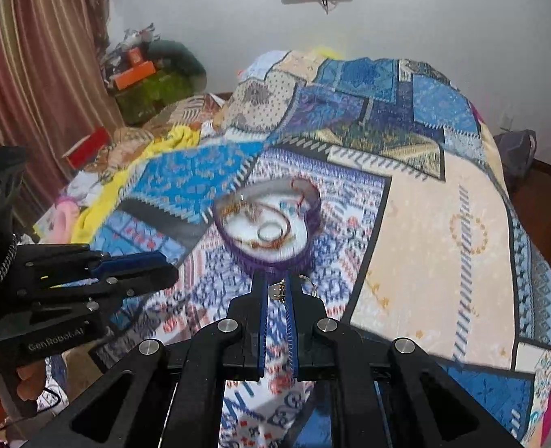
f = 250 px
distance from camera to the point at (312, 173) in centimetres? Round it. 30
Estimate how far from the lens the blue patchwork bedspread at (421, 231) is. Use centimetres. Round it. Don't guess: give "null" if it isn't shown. 22
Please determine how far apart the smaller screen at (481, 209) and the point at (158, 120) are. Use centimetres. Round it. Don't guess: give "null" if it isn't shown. null
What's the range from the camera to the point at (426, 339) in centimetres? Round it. 15
